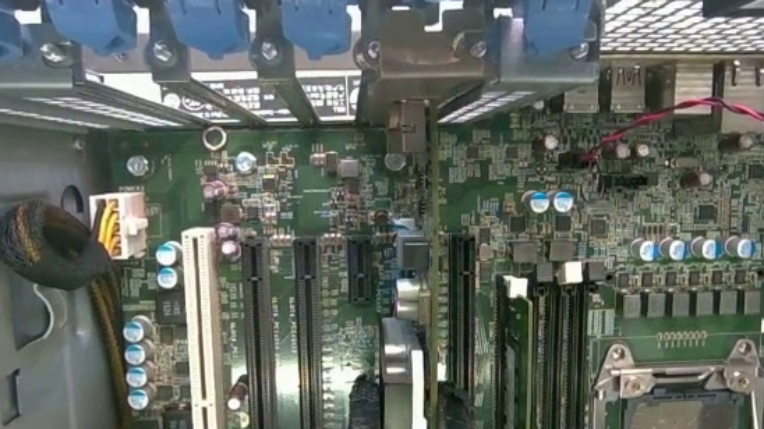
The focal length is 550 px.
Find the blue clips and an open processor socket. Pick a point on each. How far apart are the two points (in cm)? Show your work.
Blue clips: pixel (214, 21), depth ≈ 9.3 cm
Open processor socket: pixel (672, 424), depth ≈ 23.3 cm
Offset across the image ≈ 19.5 cm
Depth offset = 23.3 - 9.3 = 14.0 cm
Distance = √(offset across the image² + depth offset²) = √(19.5² + 14.0²) = 24.0 cm
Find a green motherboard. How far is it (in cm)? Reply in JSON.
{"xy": [311, 181], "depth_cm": 21.8}
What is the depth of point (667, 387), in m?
0.231
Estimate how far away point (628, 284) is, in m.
0.227
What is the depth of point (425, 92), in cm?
12.7
